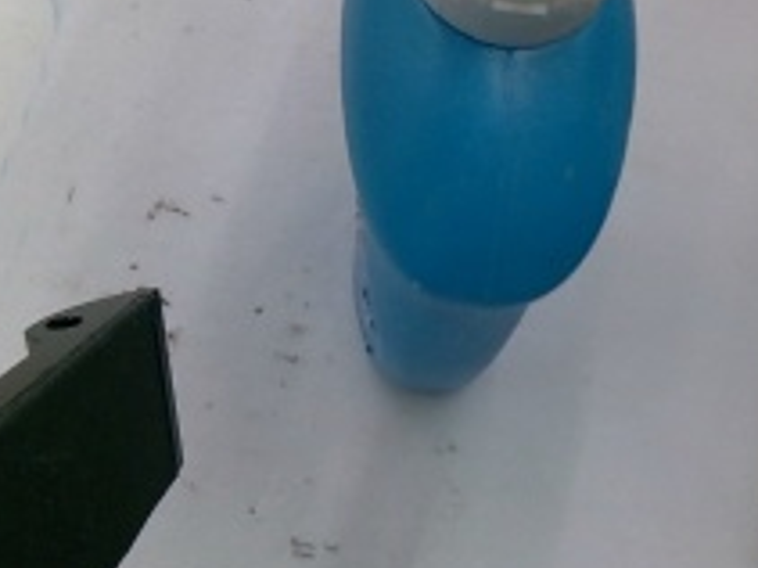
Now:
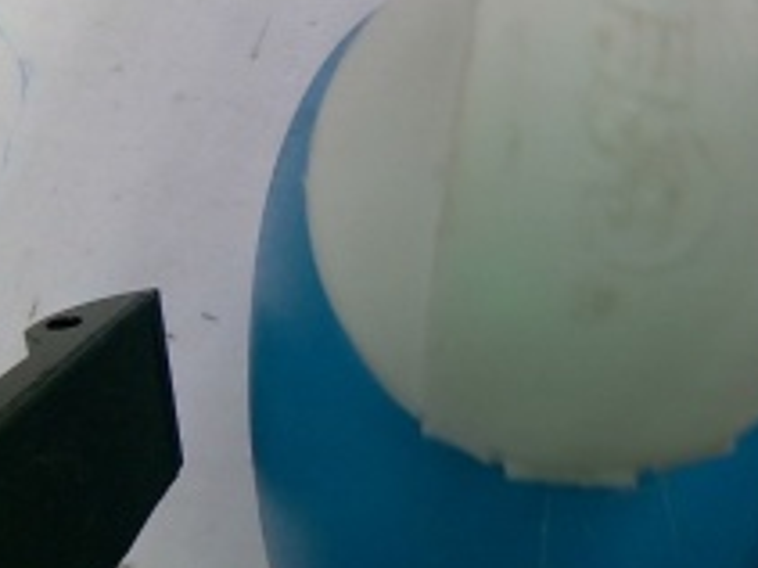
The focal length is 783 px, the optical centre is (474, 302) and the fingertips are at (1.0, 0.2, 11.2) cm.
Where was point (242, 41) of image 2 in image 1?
out of view
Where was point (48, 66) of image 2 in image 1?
[77, 2]
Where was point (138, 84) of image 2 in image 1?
[153, 18]
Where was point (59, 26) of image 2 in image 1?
out of view
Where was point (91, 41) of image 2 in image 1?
out of view
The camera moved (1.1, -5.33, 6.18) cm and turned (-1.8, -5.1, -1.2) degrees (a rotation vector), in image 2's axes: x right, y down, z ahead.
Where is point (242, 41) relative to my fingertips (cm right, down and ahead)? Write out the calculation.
Match in image 1: out of view, so can't triangulate
Estimated depth ≈ 24.9 cm
Right of the camera = (x - centre x) · depth / focal length = (242 - 474) · 24.9 / 783 = -7.4 cm
Down from the camera = (y - centre y) · depth / focal length = (41 - 302) · 24.9 / 783 = -8.3 cm
From the fingertips = (right, down, depth) - fingertips = (-7.4, -8.3, 24.9) - (1.0, 0.2, 11.2) = (-8.4, -8.5, 13.7) cm
Between the fingers? no
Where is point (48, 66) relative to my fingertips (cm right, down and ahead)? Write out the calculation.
Match in image 1: (77, 2)
Lens distortion: small
Corrected for the turn = (77, 2) rotated by (1.8, 5.1, 1.2) degrees = (163, -21)
Parallax in x = 163 - 48 = 115 px
Pixels from centre = 163 - 474 = -311 px
Depth = (focal length · move right - pixels from centre · move ahead) / parallax = (783 · 1.1 - (-311) · 6.18) / 115 = (861.3 - (-1921.98)) / 115 = 2783.28 / 115 = 24.2 cm
Right of the camera ≈ -13.3 cm
Down from the camera ≈ -7.4 cm
From the fingertips = (right, down, depth) - fingertips = (-13.3, -7.4, 24.2) - (1.0, 0.2, 11.2) = (-14.3, -7.6, 13.0) cm
Between the fingers? no
